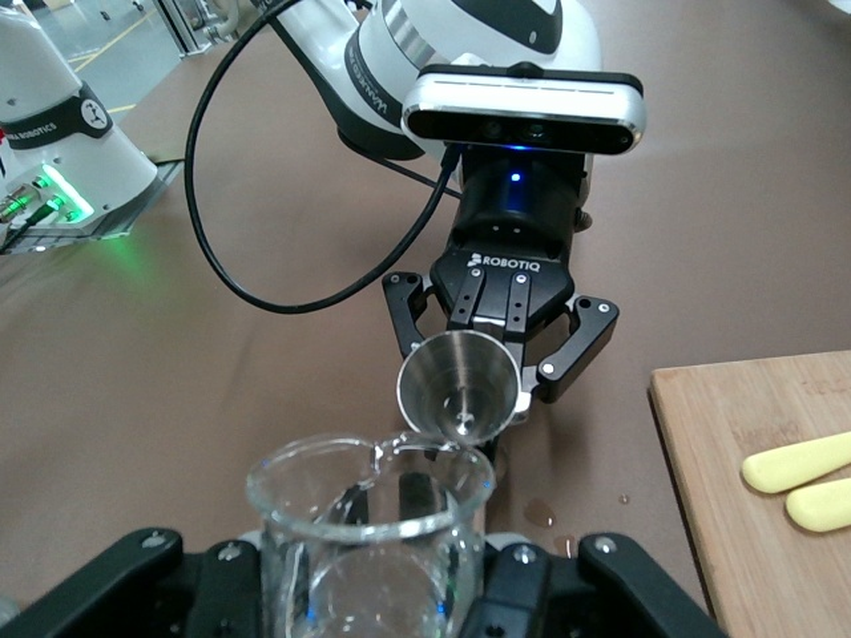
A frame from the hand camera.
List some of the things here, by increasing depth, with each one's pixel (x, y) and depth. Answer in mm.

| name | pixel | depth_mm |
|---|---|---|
| wooden cutting board | [765, 574] | 255 |
| yellow handled utensil | [826, 507] | 262 |
| yellow handled utensil | [793, 465] | 278 |

